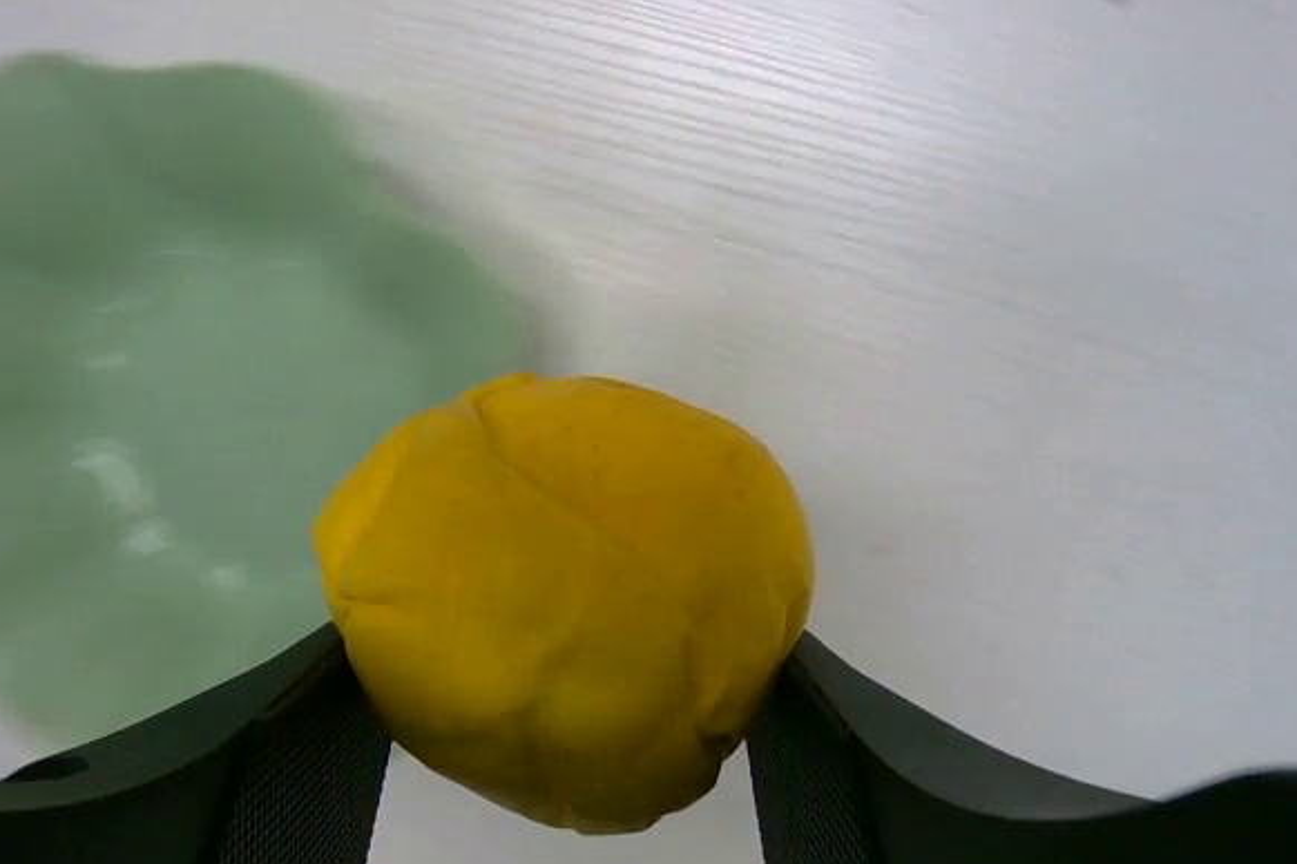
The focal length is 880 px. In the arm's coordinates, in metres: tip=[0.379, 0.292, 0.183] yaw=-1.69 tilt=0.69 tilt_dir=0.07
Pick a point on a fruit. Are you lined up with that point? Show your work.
Fruit: at (568, 594)
Going straight down, the gripper lands at: (570, 608)
Gap right in the image ≈ 0.008 m
Gap up in the image ≈ 0.016 m
Image right, in the arm's axes = (cos(yaw), sin(yaw)) = (cos(-1.69), sin(-1.69)) = (-0.119, -0.993)
Image up, in the arm's axes = (-sin(yaw), cos(yaw)) = (0.993, -0.119)
Move = gap right * image right + gap up * image up = 0.008 * (-0.119, -0.993) + 0.016 * (0.993, -0.119) = (0.015, -0.010) m
New position = tip + move = (0.379, 0.292) + (0.015, -0.010) = (0.394, 0.282) m
Length of the move = sqrt(0.015^2 + (-0.010)^2) = 0.018 m
Lined up (within 0.02 m)? 0.018 < 0.02, so yes
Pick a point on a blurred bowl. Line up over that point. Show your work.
Blurred bowl: at (139, 387)
Going straight down, the gripper lands at: (570, 608)
Gap right in the image ≈ -0.181 m
Gap up in the image ≈ 0.024 m
Image right, in the arm's axes = (cos(yaw), sin(yaw)) = (cos(-1.69), sin(-1.69)) = (-0.119, -0.993)
Image up, in the arm's axes = (-sin(yaw), cos(yaw)) = (0.993, -0.119)
Move = gap right * image right + gap up * image up = -0.181 * (-0.119, -0.993) + 0.024 * (0.993, -0.119) = (0.045, 0.177) m
New position = tip + move = (0.379, 0.292) + (0.045, 0.177) = (0.424, 0.469) m
Length of the move = sqrt(0.045^2 + 0.177^2) = 0.183 m
Lined up before the move (within 0.02 m)? 0.183 >= 0.02, so no
